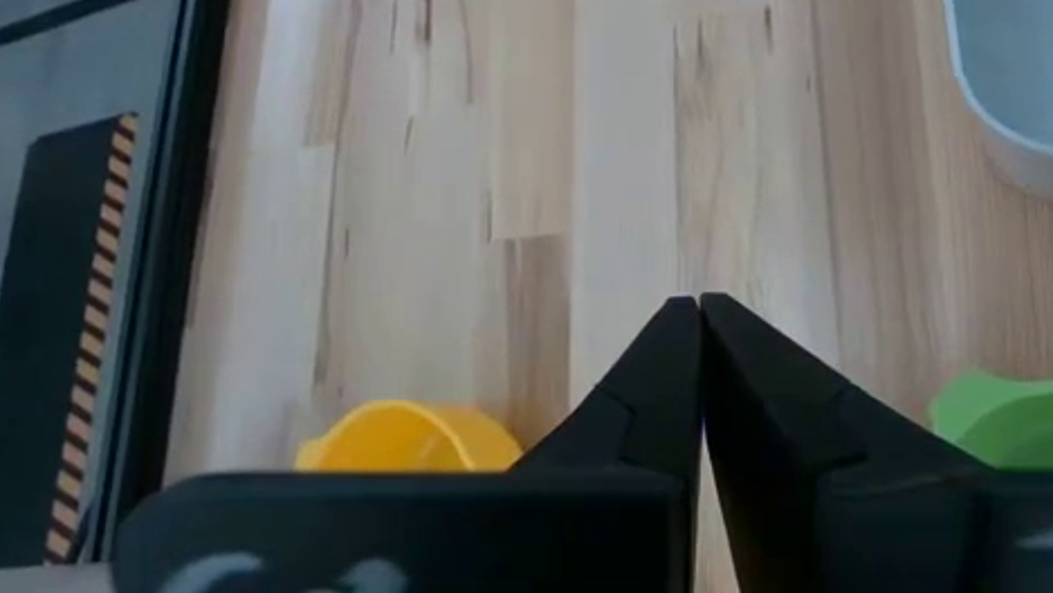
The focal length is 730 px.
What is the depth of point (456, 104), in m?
0.321
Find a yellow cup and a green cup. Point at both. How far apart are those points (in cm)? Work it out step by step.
Yellow cup: at (398, 436), depth ≈ 25.5 cm
Green cup: at (1031, 425), depth ≈ 19.5 cm
Offset across the image ≈ 19.1 cm
Depth offset = 25.5 − 19.5 = 6.0 cm
Straight-line distance = √(offset across the image² + depth offset²) = √(19.1² + 6.0²) = 20.0 cm
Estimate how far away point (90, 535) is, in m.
0.335
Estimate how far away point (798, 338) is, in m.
0.238
